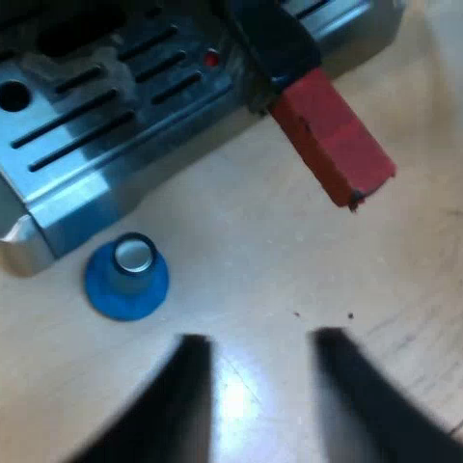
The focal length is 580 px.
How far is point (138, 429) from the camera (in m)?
0.082
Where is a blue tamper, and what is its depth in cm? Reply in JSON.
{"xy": [127, 278], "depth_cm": 30.1}
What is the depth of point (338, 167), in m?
0.201
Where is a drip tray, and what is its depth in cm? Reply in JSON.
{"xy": [79, 145], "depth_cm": 32.3}
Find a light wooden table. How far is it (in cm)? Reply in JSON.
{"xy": [436, 289], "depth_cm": 42.0}
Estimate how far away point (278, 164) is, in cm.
41.5
